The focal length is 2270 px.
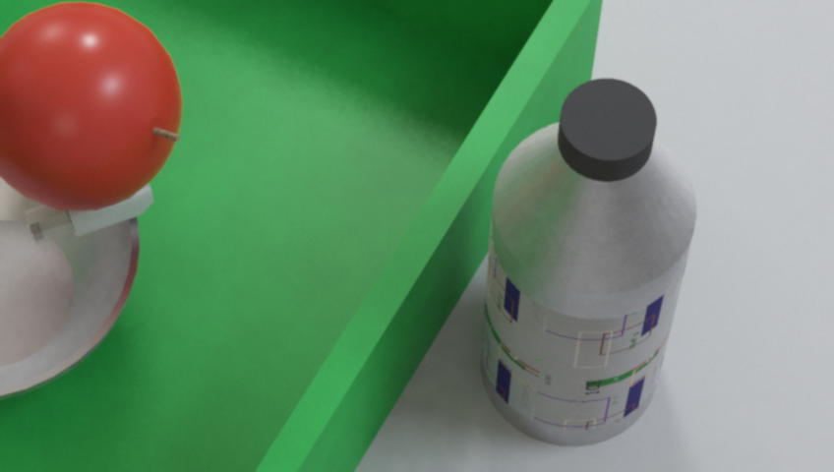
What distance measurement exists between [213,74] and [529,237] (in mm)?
225

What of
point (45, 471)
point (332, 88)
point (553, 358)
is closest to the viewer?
point (553, 358)

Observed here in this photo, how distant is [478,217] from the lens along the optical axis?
833 millimetres

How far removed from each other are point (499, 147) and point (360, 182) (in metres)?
0.09

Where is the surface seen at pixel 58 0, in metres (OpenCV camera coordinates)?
(-0.147, -0.096, 0.928)

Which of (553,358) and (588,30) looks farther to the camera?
(588,30)

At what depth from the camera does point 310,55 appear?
0.92 metres

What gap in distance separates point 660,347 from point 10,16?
0.31 m

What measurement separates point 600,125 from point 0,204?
279 mm

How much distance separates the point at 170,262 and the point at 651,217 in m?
0.23

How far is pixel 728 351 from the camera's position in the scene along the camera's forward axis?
85.7 cm

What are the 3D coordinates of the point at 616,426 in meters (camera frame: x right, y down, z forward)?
(0.073, 0.070, 0.830)

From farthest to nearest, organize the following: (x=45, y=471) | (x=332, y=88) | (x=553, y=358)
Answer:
(x=332, y=88), (x=45, y=471), (x=553, y=358)

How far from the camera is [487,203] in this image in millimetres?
835

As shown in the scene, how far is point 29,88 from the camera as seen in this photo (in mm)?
768

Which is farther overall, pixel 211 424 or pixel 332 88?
pixel 332 88

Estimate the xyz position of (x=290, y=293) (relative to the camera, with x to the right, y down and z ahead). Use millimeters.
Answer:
(-48, 22, 863)

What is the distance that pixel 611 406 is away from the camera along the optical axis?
0.81m

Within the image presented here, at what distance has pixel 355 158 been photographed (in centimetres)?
89.3

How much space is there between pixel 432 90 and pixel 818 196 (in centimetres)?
15.9

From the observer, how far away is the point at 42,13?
2.584 ft

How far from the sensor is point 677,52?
0.92 metres
